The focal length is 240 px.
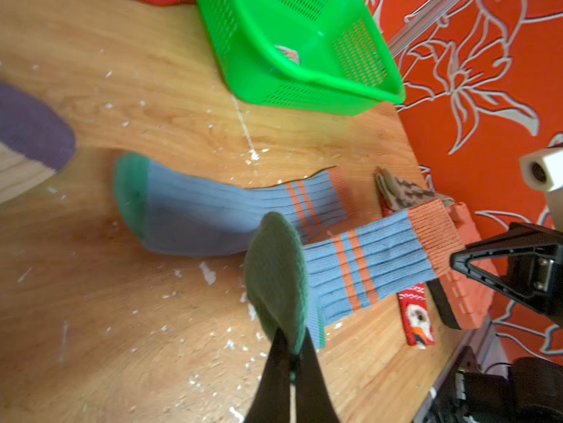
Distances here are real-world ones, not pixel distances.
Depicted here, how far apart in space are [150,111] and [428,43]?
77.9 centimetres

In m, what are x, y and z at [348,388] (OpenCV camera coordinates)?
(0.073, 0.179, 0.259)

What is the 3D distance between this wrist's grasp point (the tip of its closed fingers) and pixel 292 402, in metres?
0.042

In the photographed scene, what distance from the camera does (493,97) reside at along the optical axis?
0.554 m

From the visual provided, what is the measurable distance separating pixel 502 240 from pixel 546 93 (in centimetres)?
51.4

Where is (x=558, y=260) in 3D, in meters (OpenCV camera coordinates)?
(0.248, 0.041, 0.203)

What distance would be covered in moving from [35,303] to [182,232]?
0.091 m

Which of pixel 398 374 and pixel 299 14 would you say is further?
pixel 299 14

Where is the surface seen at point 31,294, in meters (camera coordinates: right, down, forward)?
(-0.148, 0.045, 0.147)

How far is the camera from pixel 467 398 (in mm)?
375

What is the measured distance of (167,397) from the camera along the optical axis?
168mm

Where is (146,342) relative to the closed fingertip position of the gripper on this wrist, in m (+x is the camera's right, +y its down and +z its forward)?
(-0.098, 0.037, 0.074)

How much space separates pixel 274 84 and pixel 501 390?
522 mm

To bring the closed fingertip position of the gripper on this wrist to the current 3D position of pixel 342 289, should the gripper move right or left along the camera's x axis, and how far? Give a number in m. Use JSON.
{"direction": "right", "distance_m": 0.057}

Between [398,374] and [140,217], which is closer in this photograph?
[140,217]

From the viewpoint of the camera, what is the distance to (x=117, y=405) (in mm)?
153

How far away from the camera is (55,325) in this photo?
14.9cm

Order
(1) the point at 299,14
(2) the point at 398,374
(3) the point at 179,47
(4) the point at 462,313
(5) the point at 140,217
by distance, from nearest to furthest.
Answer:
1. (5) the point at 140,217
2. (3) the point at 179,47
3. (2) the point at 398,374
4. (4) the point at 462,313
5. (1) the point at 299,14

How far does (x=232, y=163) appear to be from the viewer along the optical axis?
26.4 centimetres

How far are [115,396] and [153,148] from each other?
0.173 metres

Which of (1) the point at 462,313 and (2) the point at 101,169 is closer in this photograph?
(2) the point at 101,169

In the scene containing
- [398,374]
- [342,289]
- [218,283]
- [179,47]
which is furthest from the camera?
[398,374]

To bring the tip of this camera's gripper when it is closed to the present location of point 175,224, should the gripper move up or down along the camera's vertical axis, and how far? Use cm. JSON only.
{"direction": "up", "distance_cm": 3.8}

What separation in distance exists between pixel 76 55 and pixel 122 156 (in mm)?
102

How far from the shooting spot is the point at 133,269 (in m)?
0.179

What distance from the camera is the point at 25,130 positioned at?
155 mm

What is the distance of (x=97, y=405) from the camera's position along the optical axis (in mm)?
148
